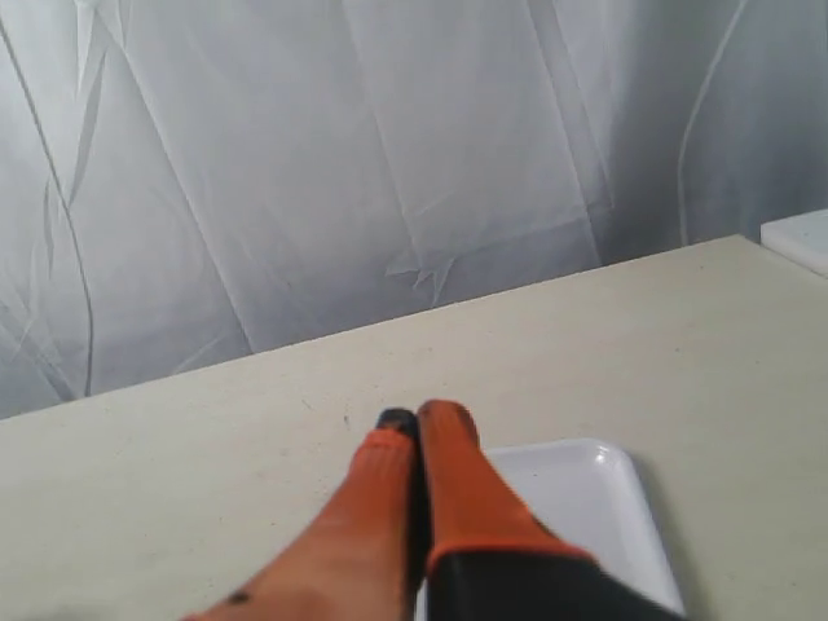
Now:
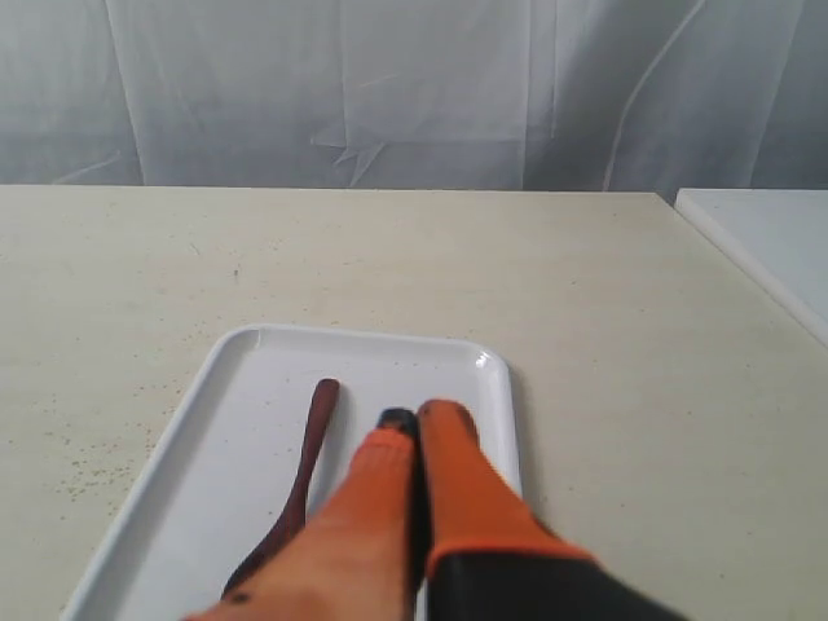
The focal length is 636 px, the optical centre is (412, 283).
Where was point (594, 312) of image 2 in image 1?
[706, 376]
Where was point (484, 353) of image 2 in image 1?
[602, 448]
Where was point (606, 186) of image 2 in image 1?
[685, 241]
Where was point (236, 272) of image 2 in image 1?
[345, 418]
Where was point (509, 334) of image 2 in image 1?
[622, 420]
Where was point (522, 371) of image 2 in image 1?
[646, 458]
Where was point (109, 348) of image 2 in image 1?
[248, 521]
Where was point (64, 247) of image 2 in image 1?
[193, 431]
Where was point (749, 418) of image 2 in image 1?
out of view
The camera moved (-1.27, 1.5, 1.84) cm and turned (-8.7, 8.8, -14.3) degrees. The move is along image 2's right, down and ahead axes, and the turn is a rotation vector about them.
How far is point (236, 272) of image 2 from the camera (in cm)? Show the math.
In image 1: (345, 418)
Lens distortion: small
With the camera's turn undone = (345, 418) rotated by (8.7, -8.8, 14.3) degrees = (227, 290)
Parallax in y = 290 - 272 = 18 px
Pixels from centre = 290 - 283 = 7 px
Depth = (focal length * move down - pixels from centre * move ahead) / parallax = (636 * 1.5 - 7 * 1.84) / 18 = (954 - 12.88) / 18 = 941.12 / 18 = 52.3 cm
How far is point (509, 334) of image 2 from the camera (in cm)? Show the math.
In image 1: (622, 420)
Lens distortion: small
With the camera's turn undone = (622, 420) rotated by (8.7, -8.8, 14.3) degrees = (489, 352)
Parallax in x = 489 - 509 = -20 px
Pixels from centre = 489 - 412 = 77 px
Depth = (focal length * move right - pixels from centre * move ahead) / parallax = (636 * (-1.27) - 77 * 1.84) / (-20) = (-807.72 - 141.68) / (-20) = -949.4 / (-20) = 47.5 cm
